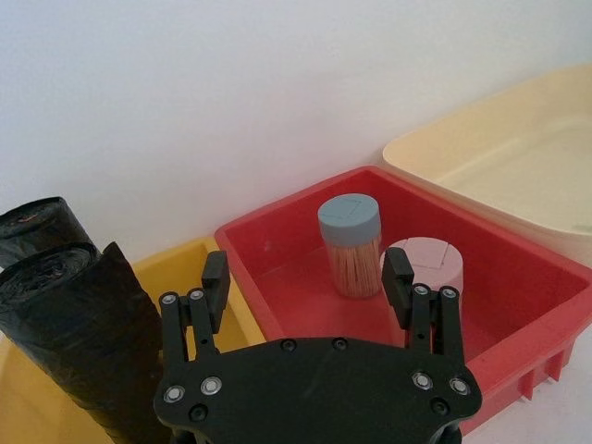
- deeper of the spot at pixel (382, 94) and the spot at pixel (482, 321): the spot at pixel (382, 94)
- nearest pick (the spot at pixel (265, 43), the spot at pixel (491, 323)): the spot at pixel (491, 323)
- measured depth of the spot at pixel (505, 97): 473 millimetres
- the spot at pixel (340, 148) range from camera: 400 millimetres
